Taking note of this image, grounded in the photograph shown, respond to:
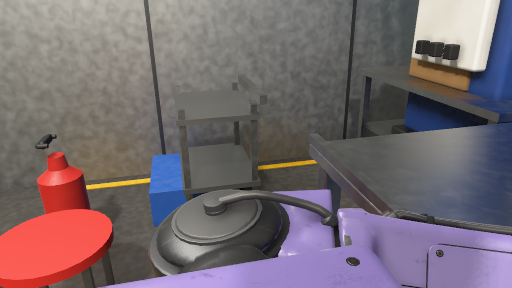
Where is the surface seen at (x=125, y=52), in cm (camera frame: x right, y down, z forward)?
(-94.8, -66.5, 260.5)

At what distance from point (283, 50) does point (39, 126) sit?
193.3cm

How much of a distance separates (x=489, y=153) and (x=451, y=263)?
3.630ft

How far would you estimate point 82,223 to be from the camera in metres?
1.49

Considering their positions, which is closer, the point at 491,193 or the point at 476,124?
the point at 491,193

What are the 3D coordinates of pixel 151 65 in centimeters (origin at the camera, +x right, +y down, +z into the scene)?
(-77.9, -58.5, 267.2)

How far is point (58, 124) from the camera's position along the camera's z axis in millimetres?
2675

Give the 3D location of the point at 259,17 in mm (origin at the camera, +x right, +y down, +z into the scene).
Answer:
(27, -963, 2730)

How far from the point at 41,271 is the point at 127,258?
2.569 feet

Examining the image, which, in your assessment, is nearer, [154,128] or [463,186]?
[463,186]

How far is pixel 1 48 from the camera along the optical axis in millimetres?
2422

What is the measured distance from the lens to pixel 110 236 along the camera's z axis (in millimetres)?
1416

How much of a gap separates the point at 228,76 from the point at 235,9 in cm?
50.0

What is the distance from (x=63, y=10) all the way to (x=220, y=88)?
1.20 meters

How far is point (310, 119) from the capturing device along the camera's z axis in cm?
313.0

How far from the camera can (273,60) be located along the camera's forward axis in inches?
113.06

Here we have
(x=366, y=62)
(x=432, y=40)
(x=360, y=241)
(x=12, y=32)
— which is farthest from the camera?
(x=366, y=62)

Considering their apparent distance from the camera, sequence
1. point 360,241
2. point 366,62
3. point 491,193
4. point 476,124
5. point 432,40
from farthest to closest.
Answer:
1. point 366,62
2. point 432,40
3. point 476,124
4. point 491,193
5. point 360,241

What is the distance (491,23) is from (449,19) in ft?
0.79

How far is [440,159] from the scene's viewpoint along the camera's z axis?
1.09m

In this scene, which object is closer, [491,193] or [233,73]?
[491,193]

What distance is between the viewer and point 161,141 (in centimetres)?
289.4

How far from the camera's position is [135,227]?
2257mm
